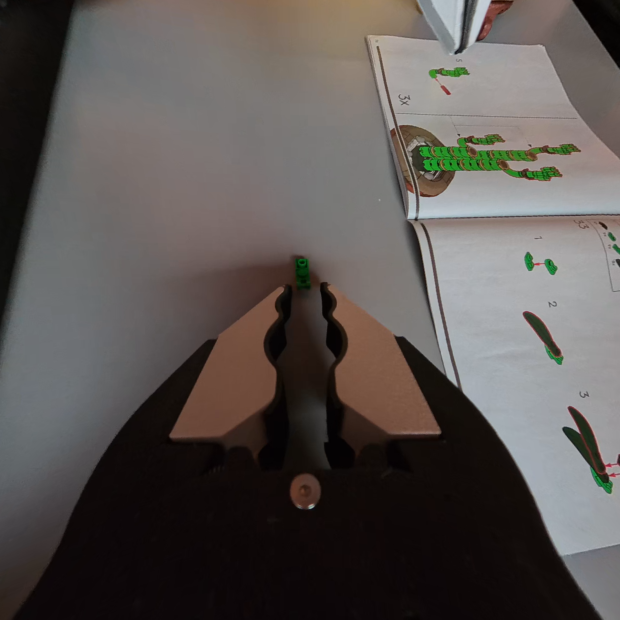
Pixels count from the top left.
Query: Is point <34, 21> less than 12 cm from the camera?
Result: no
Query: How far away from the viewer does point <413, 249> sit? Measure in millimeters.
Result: approximately 174 mm
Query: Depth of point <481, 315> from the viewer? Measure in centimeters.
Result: approximately 16.2 cm
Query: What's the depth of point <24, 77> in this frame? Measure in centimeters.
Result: approximately 16.7 cm
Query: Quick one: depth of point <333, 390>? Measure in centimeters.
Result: approximately 7.5 cm
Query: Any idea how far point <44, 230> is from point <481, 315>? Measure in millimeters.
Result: approximately 269 mm
